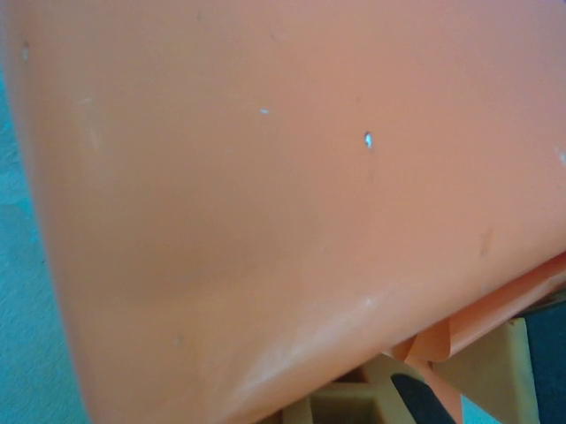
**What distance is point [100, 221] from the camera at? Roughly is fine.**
~7 cm

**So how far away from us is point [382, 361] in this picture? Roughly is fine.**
~7 cm

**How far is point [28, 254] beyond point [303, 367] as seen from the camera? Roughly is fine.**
~3 cm

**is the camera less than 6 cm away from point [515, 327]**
no

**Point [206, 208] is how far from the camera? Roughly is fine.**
~7 cm

